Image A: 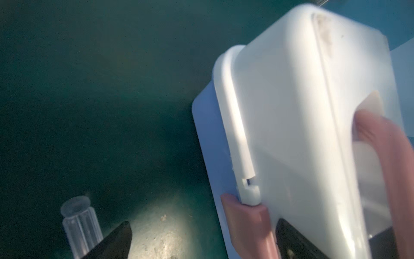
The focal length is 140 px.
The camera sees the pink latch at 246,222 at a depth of 10 cm.
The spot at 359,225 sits 7 cm from the camera.
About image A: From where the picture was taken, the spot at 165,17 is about 16 cm away.
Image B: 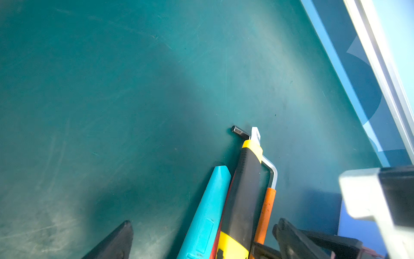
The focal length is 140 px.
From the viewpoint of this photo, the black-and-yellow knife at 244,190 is 15 cm away.
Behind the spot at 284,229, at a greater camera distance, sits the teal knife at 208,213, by 6 cm.
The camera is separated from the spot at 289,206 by 22 cm.
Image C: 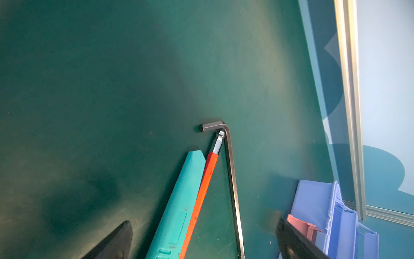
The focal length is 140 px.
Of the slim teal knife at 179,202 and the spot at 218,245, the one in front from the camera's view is the slim teal knife at 179,202.
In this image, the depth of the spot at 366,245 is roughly 34 cm.
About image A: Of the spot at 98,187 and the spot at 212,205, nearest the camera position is the spot at 98,187.
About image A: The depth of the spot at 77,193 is 11 cm.
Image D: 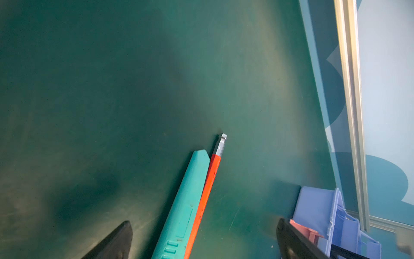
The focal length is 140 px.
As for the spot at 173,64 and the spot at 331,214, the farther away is the spot at 331,214.
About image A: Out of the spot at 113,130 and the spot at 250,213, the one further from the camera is the spot at 113,130.
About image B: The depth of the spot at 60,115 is 11 cm.
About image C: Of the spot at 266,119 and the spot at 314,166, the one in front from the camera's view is the spot at 266,119.
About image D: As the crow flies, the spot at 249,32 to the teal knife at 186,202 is 24 cm.
